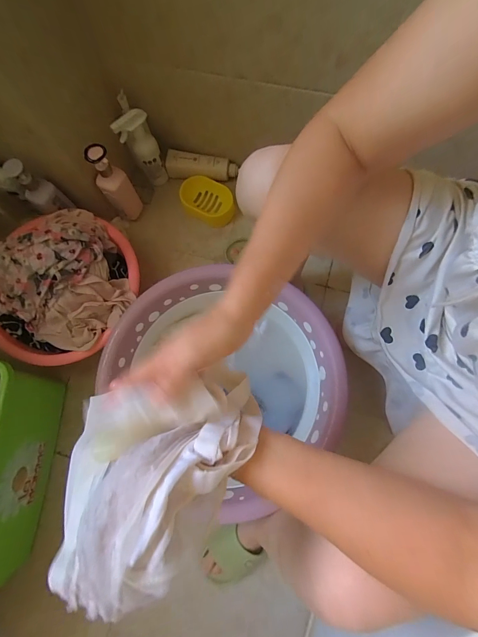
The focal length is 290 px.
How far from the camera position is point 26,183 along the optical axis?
731mm

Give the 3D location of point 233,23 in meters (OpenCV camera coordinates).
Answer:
(-0.009, -0.538, 0.538)

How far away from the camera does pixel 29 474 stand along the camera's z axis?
0.653 metres

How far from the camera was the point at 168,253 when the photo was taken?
907mm

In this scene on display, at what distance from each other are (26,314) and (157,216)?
46.6cm

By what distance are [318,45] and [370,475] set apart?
71.0 centimetres

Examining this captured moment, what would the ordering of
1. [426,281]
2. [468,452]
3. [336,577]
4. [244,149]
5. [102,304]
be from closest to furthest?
[336,577]
[468,452]
[426,281]
[102,304]
[244,149]

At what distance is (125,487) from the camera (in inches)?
8.79

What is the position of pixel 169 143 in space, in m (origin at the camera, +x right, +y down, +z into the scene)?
(-0.206, -0.517, 0.872)

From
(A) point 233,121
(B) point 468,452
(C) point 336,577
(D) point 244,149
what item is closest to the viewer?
(C) point 336,577

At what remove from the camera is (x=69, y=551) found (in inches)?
9.76

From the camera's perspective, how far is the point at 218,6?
542mm

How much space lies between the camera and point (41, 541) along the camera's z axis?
703mm

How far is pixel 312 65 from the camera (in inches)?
22.94

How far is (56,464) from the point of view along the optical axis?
761 mm

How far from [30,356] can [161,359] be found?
1.924ft

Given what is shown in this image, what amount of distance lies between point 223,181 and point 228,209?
0.095 m

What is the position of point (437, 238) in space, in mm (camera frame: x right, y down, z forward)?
(249, -100, 369)

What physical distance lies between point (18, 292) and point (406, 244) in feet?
2.410

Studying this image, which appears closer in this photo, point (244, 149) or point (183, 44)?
point (183, 44)

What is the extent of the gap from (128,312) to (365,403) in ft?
2.062

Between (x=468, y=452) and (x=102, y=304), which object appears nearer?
(x=468, y=452)

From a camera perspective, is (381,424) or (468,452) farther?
(381,424)
